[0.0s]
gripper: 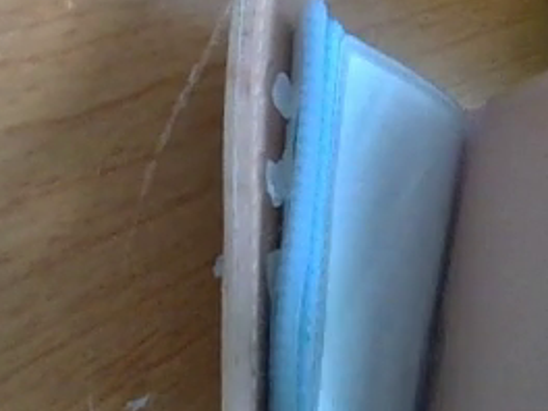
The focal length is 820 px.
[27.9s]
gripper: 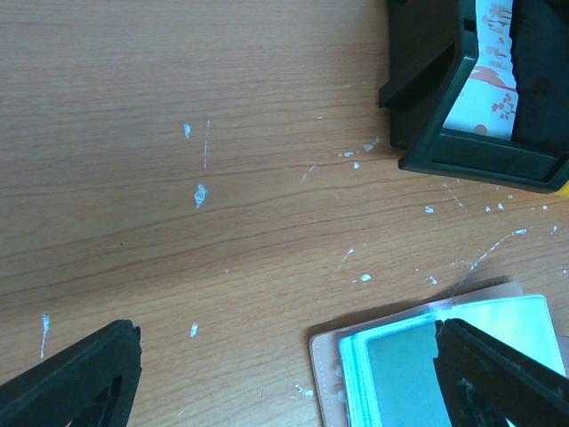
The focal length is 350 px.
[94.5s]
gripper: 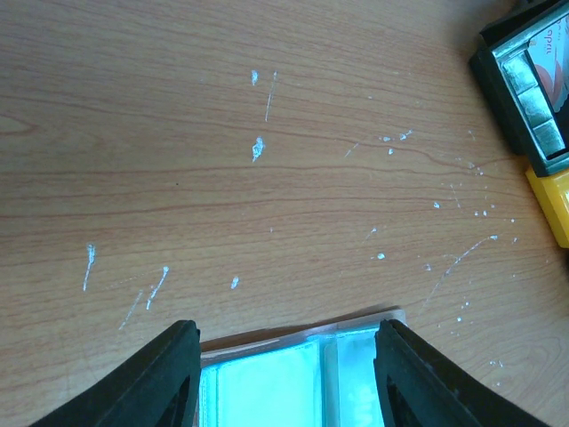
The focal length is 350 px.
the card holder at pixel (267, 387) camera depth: 0.173 m
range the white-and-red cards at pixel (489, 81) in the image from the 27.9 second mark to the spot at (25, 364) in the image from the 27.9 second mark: 0.322 m
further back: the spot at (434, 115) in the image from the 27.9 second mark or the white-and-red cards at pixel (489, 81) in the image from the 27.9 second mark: The white-and-red cards at pixel (489, 81) in the image from the 27.9 second mark
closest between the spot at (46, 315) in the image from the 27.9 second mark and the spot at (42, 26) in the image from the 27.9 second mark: The spot at (46, 315) in the image from the 27.9 second mark
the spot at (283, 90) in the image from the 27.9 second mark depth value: 0.220 m
